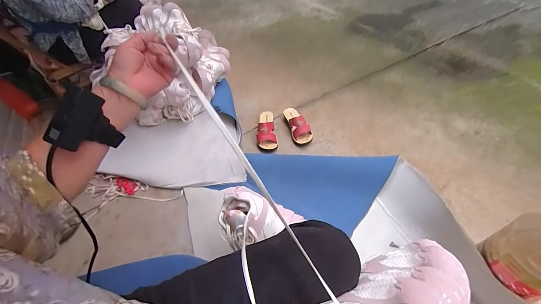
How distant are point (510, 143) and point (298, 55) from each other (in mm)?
1132

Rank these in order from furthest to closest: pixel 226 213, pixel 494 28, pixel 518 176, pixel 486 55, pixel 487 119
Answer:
pixel 494 28, pixel 486 55, pixel 487 119, pixel 518 176, pixel 226 213

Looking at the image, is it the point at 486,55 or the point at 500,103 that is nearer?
the point at 500,103

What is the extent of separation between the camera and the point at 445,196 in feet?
2.83

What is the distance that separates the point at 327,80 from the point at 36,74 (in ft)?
5.20

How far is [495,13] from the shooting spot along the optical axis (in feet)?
5.62

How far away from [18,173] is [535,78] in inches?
74.74

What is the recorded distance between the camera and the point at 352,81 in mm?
1339

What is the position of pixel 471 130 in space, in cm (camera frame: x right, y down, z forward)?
(84.0, -9.0, 105.3)

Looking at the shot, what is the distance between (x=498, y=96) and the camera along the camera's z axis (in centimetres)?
118.2

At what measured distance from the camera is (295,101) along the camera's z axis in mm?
1252

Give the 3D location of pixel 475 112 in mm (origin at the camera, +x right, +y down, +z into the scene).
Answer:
(915, -177, 1122)

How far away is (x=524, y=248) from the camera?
1.694ft

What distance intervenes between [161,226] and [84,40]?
0.90 metres

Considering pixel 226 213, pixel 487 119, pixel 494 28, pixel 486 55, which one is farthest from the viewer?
pixel 494 28

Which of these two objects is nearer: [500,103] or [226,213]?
[226,213]

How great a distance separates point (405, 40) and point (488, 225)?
122.6cm

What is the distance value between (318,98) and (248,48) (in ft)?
2.16

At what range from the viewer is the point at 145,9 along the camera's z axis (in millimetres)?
1106

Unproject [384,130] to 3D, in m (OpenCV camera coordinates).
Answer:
(0.495, -0.095, 1.095)

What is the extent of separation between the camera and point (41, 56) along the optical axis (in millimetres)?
1118

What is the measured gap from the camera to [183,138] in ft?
3.86
